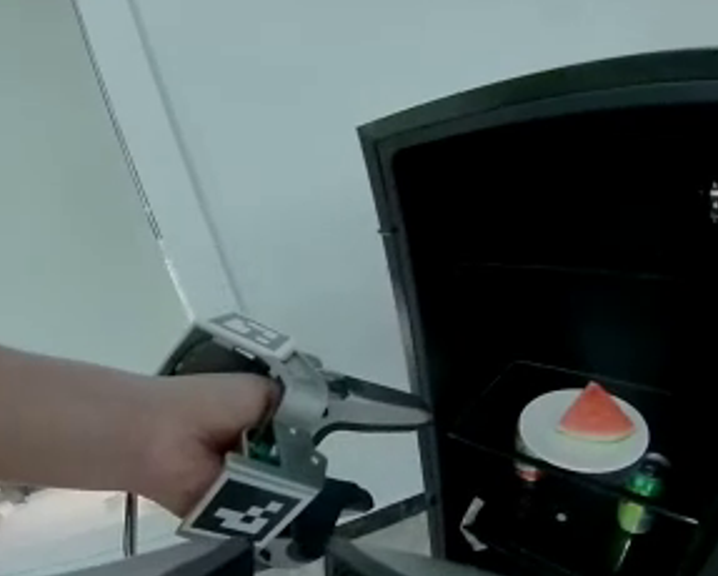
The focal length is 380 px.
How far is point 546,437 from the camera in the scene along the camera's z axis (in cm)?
41.1

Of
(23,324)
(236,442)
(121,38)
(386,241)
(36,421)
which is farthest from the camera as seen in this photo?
(23,324)

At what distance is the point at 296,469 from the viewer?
172 millimetres

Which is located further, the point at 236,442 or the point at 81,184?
the point at 81,184

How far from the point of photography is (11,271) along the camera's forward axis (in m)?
0.687

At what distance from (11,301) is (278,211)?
69.4cm

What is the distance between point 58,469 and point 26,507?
1.287 meters

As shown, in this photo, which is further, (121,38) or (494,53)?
(494,53)

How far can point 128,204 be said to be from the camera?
0.757 m

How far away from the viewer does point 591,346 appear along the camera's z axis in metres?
0.509

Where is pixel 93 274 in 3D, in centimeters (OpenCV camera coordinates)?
(-60.7, -5.3, 75.4)

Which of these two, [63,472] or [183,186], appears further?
[183,186]

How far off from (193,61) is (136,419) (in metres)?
0.715

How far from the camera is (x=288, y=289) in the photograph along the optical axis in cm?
78.1

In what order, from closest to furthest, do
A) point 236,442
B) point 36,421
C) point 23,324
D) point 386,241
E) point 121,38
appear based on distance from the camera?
point 36,421
point 236,442
point 386,241
point 121,38
point 23,324

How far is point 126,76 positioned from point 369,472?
3.557 ft

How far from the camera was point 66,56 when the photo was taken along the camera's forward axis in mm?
658

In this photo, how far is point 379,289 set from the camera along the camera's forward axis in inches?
33.10

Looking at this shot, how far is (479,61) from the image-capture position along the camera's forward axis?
79.6cm

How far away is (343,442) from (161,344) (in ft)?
1.724

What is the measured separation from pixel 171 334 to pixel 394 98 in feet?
2.367

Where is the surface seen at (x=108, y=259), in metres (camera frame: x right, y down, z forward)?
(-0.567, -0.085, 0.762)

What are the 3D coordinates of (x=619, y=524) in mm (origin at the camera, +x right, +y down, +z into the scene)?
(422, 343, 468)
